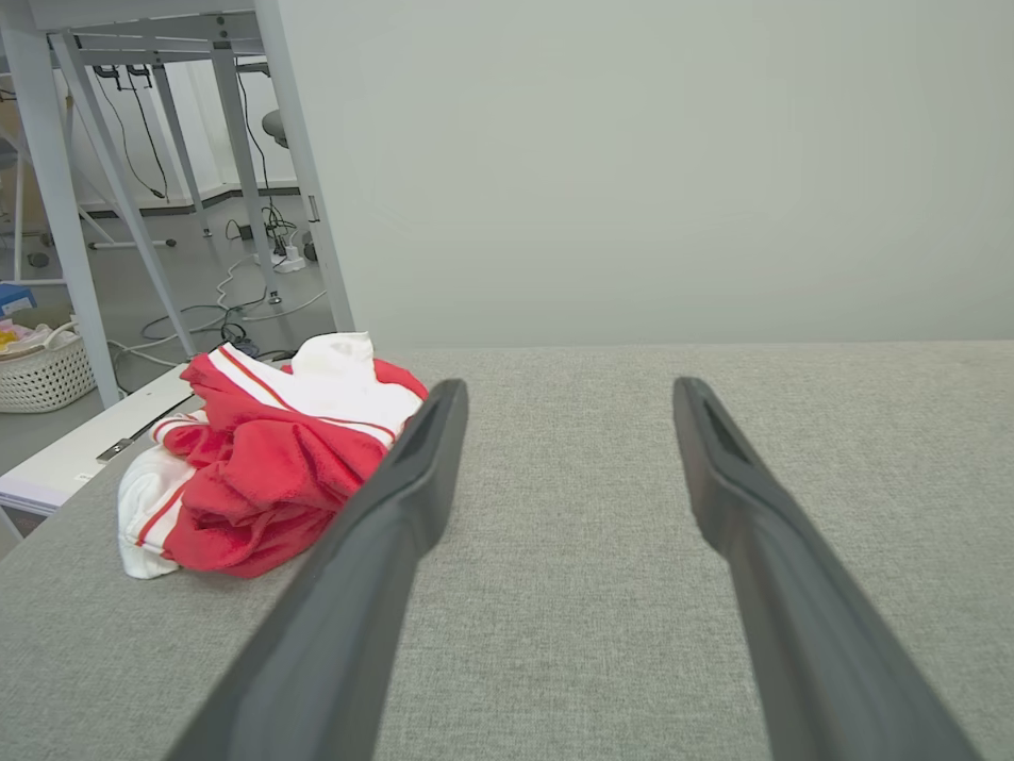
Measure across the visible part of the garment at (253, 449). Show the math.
True size ≈ 19.1 cm
Endpoints: (148, 576), (351, 333)
Size in pixels = √((351 - 148)² + (576 - 333)²) = 317 px
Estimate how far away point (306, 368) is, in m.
0.366
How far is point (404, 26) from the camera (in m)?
0.561
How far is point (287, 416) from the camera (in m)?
0.278
